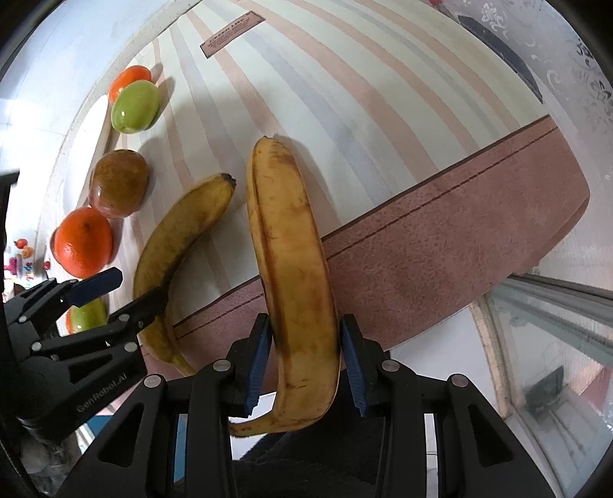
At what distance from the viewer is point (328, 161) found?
0.12m

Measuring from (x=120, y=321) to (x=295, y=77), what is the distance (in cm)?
16.9

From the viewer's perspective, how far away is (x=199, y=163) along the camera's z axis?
0.15 m

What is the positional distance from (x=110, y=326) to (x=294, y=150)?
127mm

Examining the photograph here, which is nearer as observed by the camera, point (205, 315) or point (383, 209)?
point (383, 209)

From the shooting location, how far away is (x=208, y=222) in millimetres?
126

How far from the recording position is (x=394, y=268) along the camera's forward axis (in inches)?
4.39

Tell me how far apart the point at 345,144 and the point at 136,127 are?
192mm

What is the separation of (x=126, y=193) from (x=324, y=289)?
16.9 cm

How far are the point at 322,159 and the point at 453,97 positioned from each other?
92 mm

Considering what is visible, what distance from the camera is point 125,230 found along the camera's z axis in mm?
180

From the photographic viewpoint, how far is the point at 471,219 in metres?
0.10

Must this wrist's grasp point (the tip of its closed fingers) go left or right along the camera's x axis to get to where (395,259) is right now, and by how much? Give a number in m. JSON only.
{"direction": "right", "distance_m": 0.045}

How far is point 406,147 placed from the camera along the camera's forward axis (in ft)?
0.35

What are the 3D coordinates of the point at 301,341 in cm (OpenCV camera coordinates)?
(0.0, 3.5, 9.9)

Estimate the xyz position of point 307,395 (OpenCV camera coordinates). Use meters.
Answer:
(0.002, 0.065, 0.101)

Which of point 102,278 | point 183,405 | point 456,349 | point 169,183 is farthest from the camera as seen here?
point 456,349

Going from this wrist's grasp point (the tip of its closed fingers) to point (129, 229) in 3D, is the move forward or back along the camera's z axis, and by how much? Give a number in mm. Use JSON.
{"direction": "forward", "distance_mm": 47}

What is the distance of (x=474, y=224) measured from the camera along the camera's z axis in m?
0.10

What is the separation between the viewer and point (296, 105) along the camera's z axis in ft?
0.41

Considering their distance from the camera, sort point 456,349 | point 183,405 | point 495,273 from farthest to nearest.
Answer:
point 456,349 > point 495,273 > point 183,405

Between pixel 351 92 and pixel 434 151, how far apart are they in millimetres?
60

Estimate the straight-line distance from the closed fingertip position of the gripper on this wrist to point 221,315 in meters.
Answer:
0.06

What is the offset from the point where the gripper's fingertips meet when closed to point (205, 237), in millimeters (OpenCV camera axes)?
(-64, -51, 17)

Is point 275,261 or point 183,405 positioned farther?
point 275,261

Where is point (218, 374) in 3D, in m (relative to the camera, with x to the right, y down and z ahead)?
(-0.028, 0.038, 0.069)
